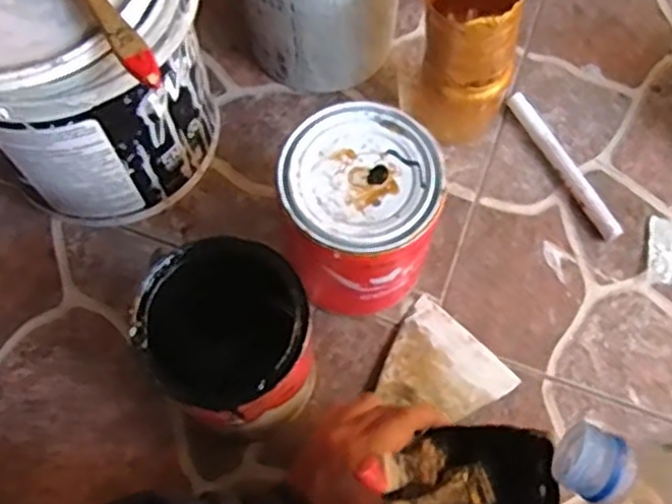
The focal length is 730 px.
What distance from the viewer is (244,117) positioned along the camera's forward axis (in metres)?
0.620

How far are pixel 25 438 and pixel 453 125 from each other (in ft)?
1.286

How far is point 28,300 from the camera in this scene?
21.99 inches

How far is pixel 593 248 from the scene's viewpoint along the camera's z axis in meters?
0.574

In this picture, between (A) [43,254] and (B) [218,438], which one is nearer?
(B) [218,438]

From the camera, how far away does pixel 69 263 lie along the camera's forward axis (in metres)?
0.569

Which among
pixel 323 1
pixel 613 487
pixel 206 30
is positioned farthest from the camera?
pixel 206 30

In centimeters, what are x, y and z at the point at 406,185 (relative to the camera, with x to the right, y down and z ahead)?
(4.4, -4.2, 45.7)

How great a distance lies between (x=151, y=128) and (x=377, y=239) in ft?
0.574

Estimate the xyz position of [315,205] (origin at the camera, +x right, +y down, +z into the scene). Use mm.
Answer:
(-12, -29, 451)

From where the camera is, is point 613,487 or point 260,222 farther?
point 260,222

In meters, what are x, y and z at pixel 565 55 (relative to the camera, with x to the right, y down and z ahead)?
(0.206, -0.176, 0.649)

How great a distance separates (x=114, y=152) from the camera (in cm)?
48.9

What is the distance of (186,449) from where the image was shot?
0.520m

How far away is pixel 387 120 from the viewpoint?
0.471 meters

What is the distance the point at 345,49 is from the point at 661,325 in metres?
0.322

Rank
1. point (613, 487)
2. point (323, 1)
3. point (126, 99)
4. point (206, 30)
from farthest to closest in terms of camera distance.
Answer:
point (206, 30)
point (323, 1)
point (126, 99)
point (613, 487)

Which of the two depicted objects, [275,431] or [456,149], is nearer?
[275,431]

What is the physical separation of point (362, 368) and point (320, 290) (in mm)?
66

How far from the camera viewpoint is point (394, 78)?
0.641 m

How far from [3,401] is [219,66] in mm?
319

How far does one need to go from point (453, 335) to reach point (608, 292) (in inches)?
5.02

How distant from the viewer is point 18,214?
0.580 meters
